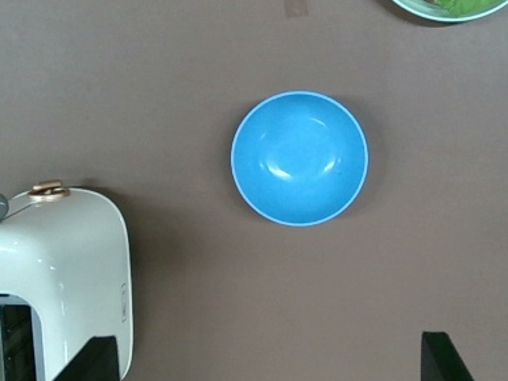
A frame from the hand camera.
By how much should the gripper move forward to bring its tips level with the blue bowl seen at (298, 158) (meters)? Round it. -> Approximately 0.39m.
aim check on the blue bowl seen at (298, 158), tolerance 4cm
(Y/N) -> Y.
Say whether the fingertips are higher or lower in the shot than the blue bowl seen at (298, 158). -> Lower.
